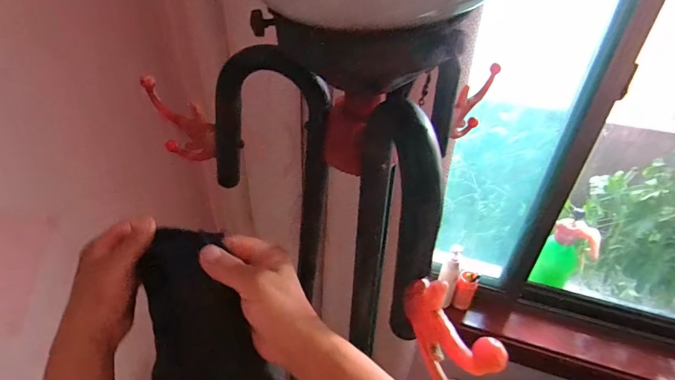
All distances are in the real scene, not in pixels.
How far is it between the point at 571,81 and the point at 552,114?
0.118 meters

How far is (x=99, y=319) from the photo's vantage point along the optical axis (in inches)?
12.10

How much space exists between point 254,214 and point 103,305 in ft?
1.482

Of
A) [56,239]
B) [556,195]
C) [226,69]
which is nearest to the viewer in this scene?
[226,69]

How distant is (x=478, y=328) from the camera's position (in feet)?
3.417

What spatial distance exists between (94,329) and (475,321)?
3.231 ft

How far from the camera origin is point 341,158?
10.47 inches

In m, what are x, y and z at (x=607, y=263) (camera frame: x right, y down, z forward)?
(0.812, 0.220, 1.174)

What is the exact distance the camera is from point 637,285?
113.3cm

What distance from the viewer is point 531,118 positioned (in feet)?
3.936

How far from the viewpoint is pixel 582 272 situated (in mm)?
1337

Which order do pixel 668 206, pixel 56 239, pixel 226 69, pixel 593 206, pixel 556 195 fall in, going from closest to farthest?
pixel 226 69 < pixel 56 239 < pixel 556 195 < pixel 668 206 < pixel 593 206

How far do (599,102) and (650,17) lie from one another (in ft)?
0.504

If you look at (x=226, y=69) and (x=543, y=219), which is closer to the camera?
(x=226, y=69)

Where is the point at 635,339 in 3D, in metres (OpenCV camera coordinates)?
(0.764, 0.382, 0.999)

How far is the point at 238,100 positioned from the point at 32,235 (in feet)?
1.807

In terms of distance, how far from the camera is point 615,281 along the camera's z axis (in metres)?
1.168

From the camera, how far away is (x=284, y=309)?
11.33 inches

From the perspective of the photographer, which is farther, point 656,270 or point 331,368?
point 656,270

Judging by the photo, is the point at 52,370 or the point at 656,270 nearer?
the point at 52,370

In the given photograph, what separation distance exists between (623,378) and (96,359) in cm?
112.6

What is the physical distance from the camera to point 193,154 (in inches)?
12.65

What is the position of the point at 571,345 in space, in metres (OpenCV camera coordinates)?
(0.619, 0.412, 1.033)
